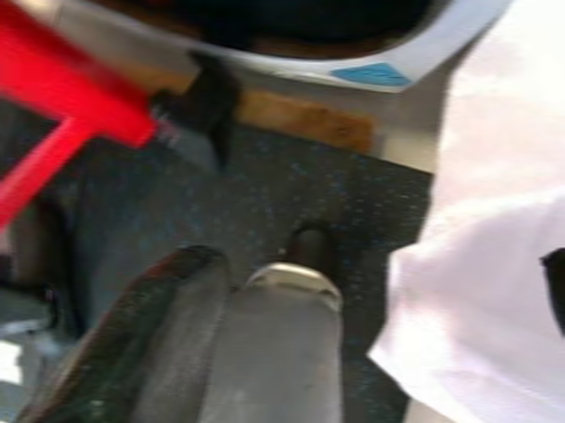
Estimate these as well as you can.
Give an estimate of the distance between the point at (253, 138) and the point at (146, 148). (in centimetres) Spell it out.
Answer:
Fourteen centimetres
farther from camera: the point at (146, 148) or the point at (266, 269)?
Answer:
The point at (146, 148)
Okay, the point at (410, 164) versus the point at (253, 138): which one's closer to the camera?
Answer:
The point at (253, 138)
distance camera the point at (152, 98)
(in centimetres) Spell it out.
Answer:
Fifty-eight centimetres
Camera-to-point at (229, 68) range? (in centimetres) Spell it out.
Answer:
Sixty-eight centimetres
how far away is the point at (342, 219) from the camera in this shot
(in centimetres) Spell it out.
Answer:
Sixty-one centimetres
